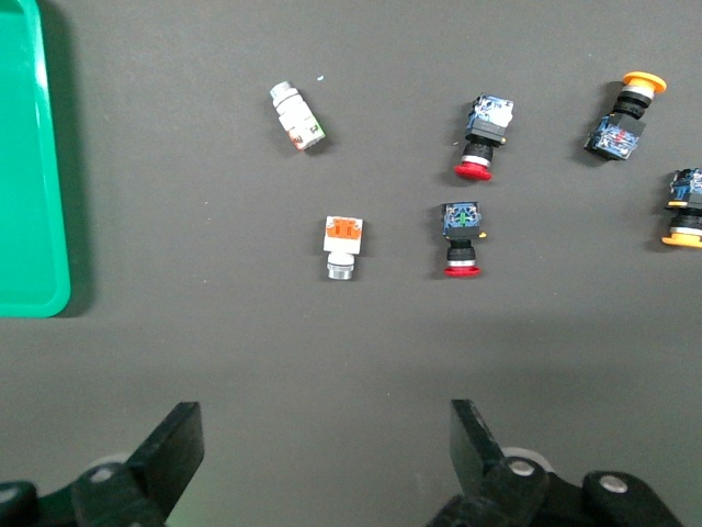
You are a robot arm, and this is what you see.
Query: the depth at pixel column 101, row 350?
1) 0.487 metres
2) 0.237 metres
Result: 1) 0.487 metres
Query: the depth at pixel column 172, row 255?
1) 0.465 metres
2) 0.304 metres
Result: 1) 0.465 metres
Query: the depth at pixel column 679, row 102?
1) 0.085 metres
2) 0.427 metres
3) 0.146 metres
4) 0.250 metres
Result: 2) 0.427 metres
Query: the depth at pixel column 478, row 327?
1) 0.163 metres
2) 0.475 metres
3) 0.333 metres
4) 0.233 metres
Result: 2) 0.475 metres
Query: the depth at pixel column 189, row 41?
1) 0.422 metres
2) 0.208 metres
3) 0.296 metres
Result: 1) 0.422 metres
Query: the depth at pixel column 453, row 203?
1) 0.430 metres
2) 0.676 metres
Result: 1) 0.430 metres
